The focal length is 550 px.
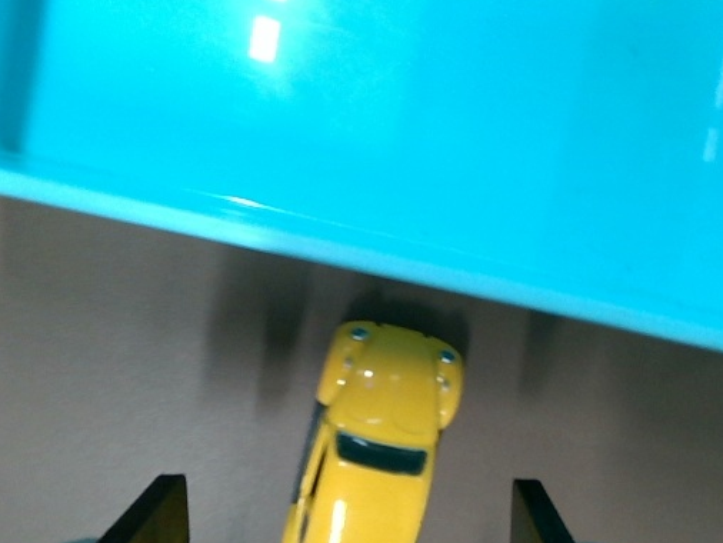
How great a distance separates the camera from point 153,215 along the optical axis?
12.4 centimetres

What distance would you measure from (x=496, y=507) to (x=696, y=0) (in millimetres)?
208

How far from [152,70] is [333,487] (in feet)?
0.506

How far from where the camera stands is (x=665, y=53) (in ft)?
0.668

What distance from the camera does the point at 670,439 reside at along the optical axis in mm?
209

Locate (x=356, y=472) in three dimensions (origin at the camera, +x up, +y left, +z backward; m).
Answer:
(-0.062, 0.001, -0.170)

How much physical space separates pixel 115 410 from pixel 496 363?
0.141 metres

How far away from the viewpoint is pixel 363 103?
0.659 feet

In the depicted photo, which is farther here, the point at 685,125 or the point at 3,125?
the point at 685,125

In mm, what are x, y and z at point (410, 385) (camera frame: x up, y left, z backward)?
(-37, -16, -176)

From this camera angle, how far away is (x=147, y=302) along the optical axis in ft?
0.662

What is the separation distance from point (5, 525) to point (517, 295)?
201 millimetres

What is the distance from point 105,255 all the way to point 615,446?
0.204 meters

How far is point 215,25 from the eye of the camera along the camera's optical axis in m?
0.198

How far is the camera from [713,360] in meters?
0.209

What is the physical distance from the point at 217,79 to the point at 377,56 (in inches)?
2.25

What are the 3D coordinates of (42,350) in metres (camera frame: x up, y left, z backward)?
(-0.029, 0.114, -0.202)

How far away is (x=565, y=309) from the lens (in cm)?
15.1

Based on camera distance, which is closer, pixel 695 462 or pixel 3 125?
pixel 3 125

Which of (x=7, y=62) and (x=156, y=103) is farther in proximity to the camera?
(x=156, y=103)

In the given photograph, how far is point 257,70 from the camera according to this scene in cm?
19.9
